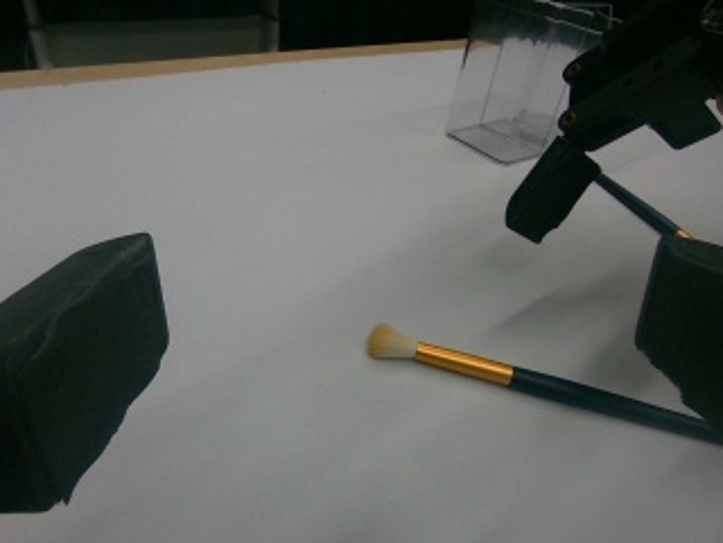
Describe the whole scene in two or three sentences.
A makeup-style brush with pale bristles, a gold-coloured ferrule and a dark handle lies on a plain light surface between two dark gripper fingers. Behind it, a clear container stands near another dark robotic gripper, with part of a second dark-handled item beside it. The background beyond the table edge is mostly dark.
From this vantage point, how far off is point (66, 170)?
262mm
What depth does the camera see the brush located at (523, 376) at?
177mm
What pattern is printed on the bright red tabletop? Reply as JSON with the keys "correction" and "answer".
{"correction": "The tabletop is white or pale grey, not bright red.", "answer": "No printed pattern is visible on it."}
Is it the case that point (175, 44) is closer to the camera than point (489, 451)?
No
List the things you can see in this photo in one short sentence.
There is a soft-bristled brush, part of another dark-handled item, a clear container, dark gripper parts and a pale tabletop.
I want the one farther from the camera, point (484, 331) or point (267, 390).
Point (484, 331)
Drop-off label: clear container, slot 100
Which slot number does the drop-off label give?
Slot 100
